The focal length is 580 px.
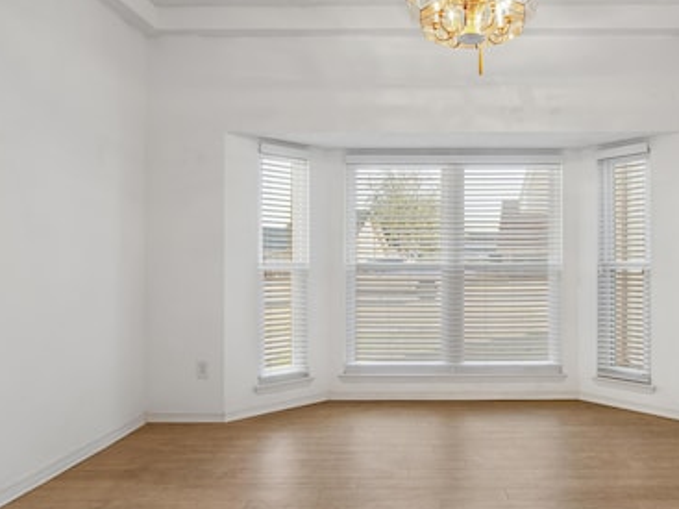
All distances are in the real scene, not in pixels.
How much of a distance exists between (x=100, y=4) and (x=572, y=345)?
165 inches

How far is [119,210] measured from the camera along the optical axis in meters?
4.19

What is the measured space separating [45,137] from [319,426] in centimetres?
244

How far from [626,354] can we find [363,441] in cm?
220

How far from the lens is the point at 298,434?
13.2ft

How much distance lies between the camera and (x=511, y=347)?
4.69 metres

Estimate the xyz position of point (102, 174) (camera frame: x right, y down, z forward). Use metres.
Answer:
(-1.47, -0.51, 4.00)

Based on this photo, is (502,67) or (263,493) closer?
(263,493)

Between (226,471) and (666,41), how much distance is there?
4126 millimetres

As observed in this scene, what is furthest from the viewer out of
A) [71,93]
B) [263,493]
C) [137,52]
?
[137,52]

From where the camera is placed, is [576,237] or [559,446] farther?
[576,237]

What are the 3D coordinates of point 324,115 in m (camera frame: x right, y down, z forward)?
(-0.09, -1.02, 4.34)

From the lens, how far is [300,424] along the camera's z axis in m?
4.23

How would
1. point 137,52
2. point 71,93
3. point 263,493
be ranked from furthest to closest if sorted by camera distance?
1. point 137,52
2. point 71,93
3. point 263,493

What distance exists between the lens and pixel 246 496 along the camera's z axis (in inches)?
119

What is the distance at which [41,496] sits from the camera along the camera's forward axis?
3.21 meters

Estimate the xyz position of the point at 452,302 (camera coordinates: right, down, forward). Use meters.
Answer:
(0.95, 0.40, 4.77)

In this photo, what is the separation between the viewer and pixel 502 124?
4.14 m

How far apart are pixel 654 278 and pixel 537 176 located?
1250mm

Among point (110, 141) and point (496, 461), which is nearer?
point (496, 461)

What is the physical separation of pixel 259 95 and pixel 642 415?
3.71 m

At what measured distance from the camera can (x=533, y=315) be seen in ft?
15.3

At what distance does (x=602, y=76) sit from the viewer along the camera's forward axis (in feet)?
13.2
